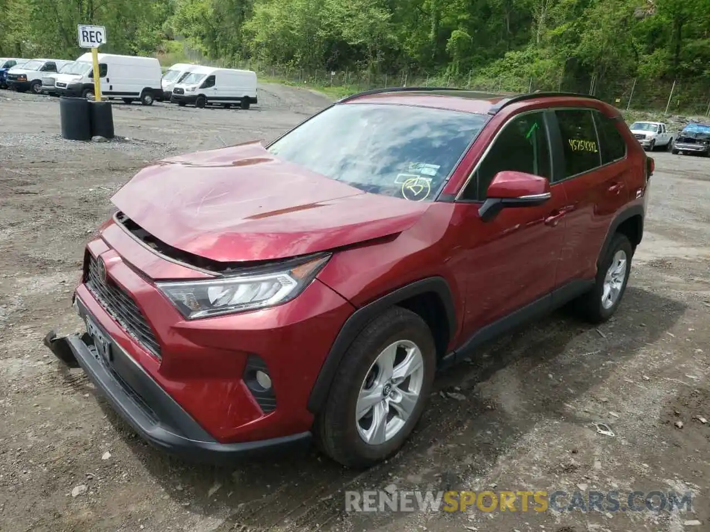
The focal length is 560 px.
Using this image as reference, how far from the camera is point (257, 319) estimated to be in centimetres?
217

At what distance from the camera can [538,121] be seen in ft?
12.0

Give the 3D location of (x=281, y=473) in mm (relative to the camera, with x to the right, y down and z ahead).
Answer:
(-355, 1004, 2719)

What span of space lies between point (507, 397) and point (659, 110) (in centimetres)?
4098

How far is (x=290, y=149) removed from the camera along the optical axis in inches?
148

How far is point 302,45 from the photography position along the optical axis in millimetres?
62594

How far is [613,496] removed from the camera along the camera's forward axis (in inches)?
108

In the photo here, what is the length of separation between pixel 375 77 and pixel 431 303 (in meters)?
58.9

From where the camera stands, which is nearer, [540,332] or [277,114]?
[540,332]

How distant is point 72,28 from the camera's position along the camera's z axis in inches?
1992

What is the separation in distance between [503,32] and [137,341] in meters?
57.9

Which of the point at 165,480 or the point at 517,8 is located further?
the point at 517,8

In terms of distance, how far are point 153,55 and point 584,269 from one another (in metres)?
78.5

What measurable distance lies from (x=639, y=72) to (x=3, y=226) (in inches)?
1727

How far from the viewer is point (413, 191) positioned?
298cm

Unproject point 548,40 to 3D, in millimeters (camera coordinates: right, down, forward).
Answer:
(15256, -17839, 44375)

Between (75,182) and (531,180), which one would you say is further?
(75,182)

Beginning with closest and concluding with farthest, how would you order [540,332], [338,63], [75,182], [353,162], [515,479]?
[515,479] → [353,162] → [540,332] → [75,182] → [338,63]

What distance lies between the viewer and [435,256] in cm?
273

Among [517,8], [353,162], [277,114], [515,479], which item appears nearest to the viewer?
[515,479]

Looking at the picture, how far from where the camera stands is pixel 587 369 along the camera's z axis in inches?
159

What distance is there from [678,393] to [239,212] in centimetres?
317

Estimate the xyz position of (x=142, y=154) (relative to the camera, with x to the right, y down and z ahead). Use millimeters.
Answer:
(-4558, -2395, 12047)
